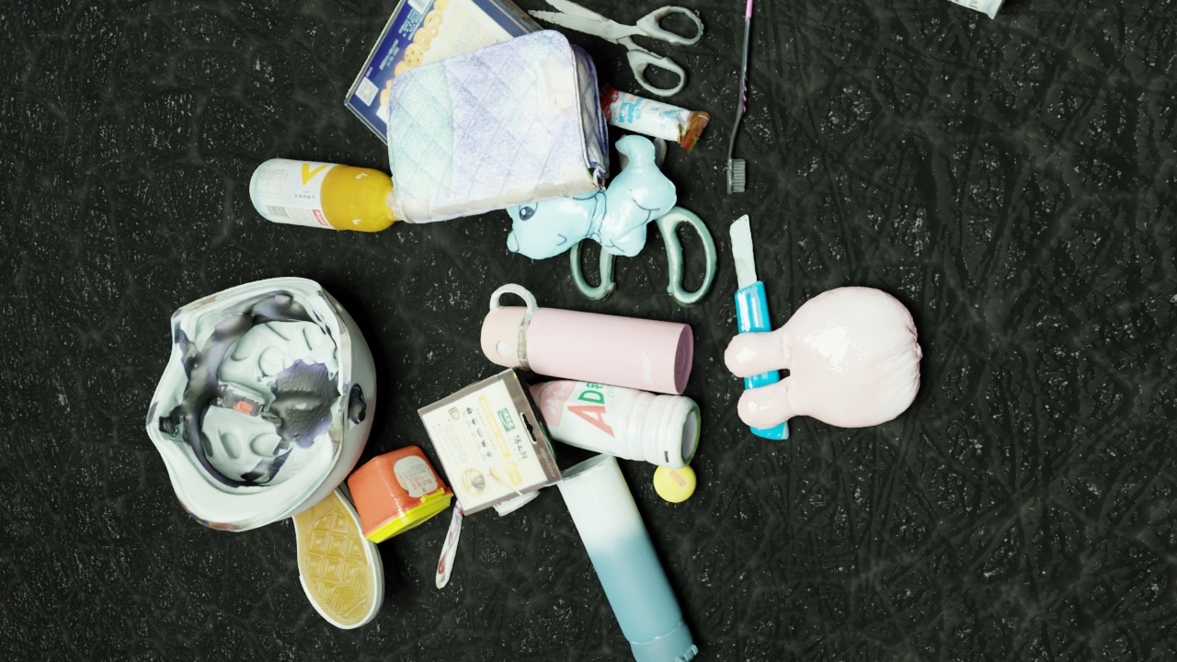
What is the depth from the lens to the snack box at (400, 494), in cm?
90.4
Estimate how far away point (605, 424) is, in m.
0.776
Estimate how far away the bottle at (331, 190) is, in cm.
87.7
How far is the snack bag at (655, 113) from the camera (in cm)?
75.2
